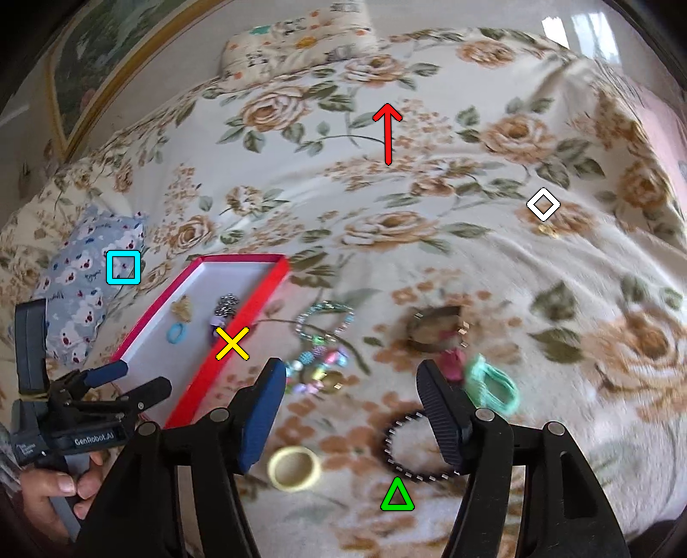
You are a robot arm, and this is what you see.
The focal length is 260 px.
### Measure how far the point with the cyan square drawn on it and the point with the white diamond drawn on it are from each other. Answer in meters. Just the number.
1.062

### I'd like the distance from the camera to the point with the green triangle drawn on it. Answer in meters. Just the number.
0.128

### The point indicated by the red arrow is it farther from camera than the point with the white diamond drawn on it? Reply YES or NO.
YES

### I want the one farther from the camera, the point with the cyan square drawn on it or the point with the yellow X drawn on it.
point with the cyan square drawn on it

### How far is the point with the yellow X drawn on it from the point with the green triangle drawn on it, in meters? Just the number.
0.235

